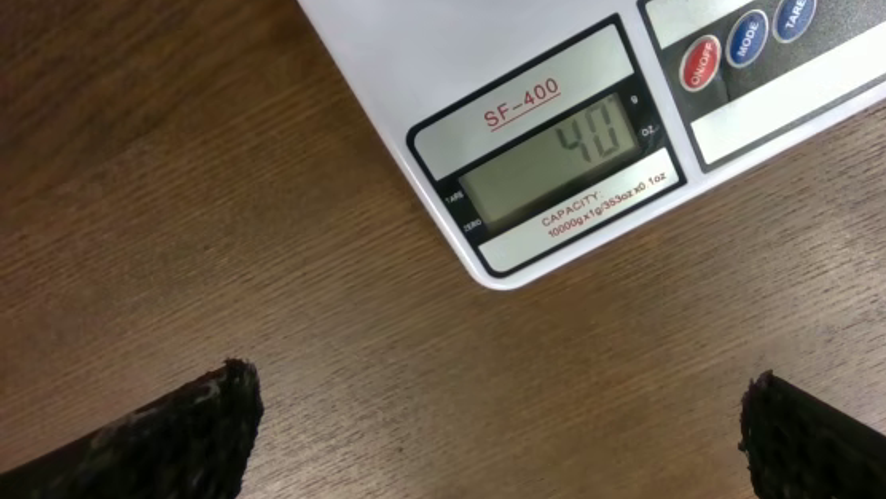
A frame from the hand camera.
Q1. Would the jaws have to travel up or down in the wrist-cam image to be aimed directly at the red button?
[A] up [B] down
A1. A

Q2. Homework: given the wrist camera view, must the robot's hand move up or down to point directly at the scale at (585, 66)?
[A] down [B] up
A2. B

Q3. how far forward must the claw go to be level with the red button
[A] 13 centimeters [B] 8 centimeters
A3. B

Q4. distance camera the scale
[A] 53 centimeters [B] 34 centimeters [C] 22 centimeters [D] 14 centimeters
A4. D

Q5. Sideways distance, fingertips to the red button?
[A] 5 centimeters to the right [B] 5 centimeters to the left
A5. A

